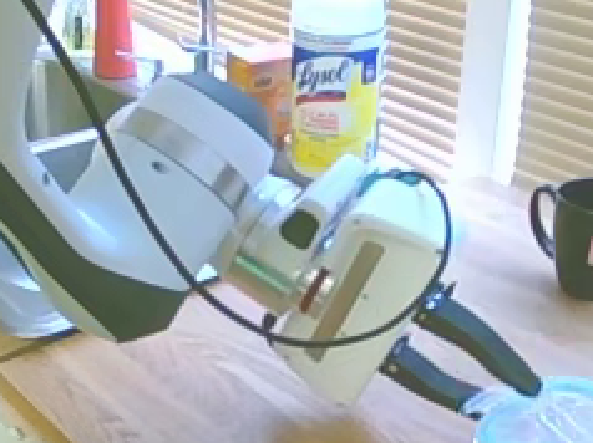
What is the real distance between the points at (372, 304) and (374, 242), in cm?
5.3
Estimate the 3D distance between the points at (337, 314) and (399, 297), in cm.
6.1
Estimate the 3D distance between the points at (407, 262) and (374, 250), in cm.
2.4
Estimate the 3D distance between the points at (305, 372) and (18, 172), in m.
0.32
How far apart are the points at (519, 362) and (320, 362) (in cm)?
15.2
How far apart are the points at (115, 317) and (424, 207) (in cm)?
21.0
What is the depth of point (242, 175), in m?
0.60
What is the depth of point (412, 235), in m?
0.62
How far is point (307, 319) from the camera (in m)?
0.72
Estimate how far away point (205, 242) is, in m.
0.60
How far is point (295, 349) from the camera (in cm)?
74.9
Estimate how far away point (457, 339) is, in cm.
67.1
